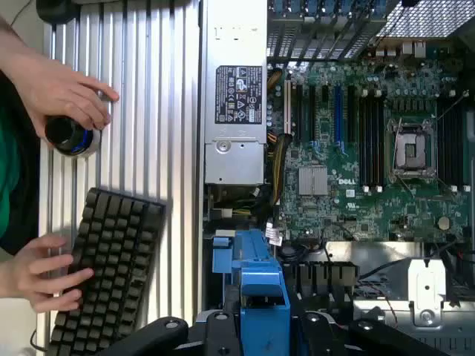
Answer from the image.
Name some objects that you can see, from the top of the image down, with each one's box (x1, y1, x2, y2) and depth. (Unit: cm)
green motherboard: [267, 59, 471, 242], 45.1 cm
black keyboard: [47, 188, 164, 356], 44.1 cm

